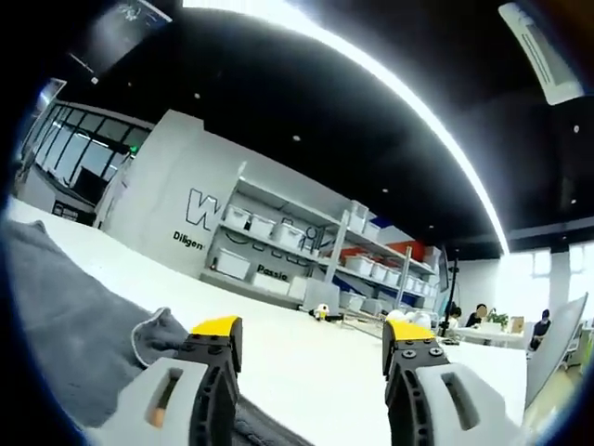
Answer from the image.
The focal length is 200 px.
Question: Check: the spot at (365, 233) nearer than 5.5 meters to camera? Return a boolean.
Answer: True

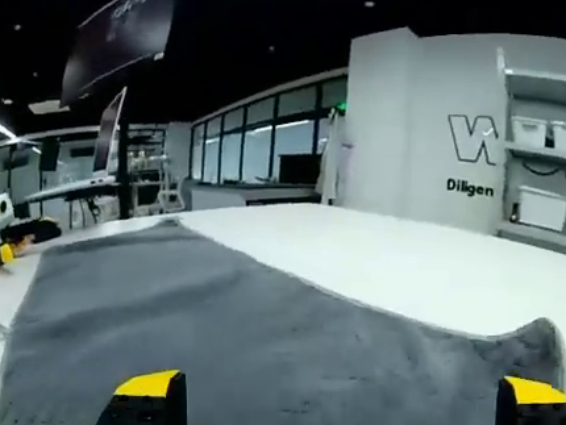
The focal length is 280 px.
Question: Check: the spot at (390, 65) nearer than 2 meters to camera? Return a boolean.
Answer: False

